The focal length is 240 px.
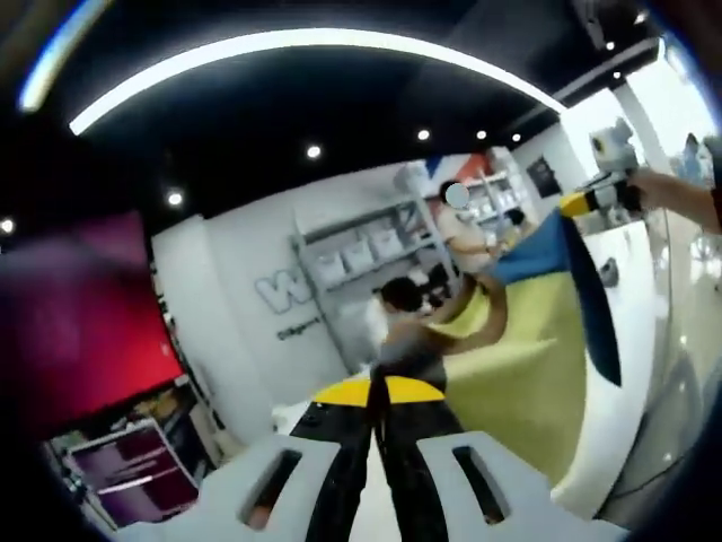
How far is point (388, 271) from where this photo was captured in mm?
3233

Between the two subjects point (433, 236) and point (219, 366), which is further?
point (433, 236)

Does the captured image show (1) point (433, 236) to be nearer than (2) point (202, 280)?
No

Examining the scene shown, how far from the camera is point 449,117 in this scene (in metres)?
3.018

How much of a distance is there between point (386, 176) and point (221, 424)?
13.293ft

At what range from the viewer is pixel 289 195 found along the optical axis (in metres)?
2.952

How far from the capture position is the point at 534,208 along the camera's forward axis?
4246 mm

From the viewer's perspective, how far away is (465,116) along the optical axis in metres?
3.087

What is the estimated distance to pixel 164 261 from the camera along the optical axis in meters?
2.020

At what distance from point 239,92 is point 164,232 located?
1784mm

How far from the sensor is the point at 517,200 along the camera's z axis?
380.3 centimetres

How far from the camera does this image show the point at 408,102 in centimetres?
250.5

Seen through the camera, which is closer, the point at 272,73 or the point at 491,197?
the point at 272,73

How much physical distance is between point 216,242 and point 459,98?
385.6 cm

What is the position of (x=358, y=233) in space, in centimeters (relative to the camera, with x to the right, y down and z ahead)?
(-10.5, -50.8, 317.6)

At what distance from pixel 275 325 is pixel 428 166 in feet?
11.550

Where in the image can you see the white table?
(632, 373)

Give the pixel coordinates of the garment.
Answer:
(530,361)

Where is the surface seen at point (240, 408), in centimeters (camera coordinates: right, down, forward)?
(-137.5, 150.1, 206.7)
